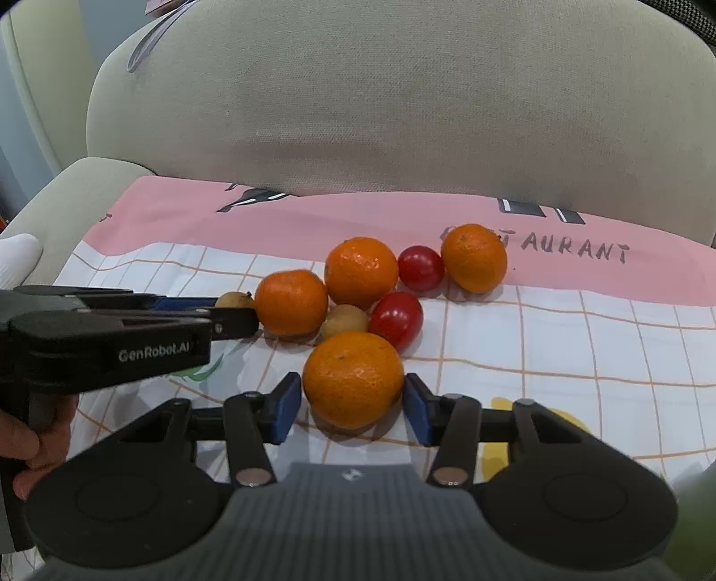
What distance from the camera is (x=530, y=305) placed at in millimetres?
194

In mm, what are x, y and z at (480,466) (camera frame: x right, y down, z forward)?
(56, 73, 129)

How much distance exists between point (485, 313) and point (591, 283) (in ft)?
0.309

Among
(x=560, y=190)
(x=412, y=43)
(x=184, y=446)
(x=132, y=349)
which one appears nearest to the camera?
(x=184, y=446)

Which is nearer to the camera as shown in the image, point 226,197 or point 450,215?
point 450,215

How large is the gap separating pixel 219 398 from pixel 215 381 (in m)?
0.012

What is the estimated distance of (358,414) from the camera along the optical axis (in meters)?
0.137

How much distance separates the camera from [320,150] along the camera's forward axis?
31.4 centimetres

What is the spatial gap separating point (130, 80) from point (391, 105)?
1.277 ft

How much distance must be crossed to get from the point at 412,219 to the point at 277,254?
0.364 ft

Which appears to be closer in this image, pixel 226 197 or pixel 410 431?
pixel 410 431

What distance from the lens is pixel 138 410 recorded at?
0.167 metres

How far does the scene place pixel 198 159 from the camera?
36.1 centimetres

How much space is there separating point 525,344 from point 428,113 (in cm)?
21.8

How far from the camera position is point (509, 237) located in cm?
23.7

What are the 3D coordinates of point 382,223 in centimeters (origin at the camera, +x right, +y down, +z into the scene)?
(2.2, -6.2, 26.2)

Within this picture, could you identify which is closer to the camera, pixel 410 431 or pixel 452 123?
pixel 410 431

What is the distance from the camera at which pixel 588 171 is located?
0.795ft

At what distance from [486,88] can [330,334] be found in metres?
0.254

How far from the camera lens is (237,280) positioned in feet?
0.782

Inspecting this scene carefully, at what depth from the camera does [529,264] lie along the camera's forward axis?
0.714 feet

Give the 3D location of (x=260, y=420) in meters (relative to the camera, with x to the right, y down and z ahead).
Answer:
(-0.028, 0.035, 0.091)

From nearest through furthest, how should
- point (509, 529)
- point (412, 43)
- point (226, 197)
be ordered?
point (509, 529), point (412, 43), point (226, 197)
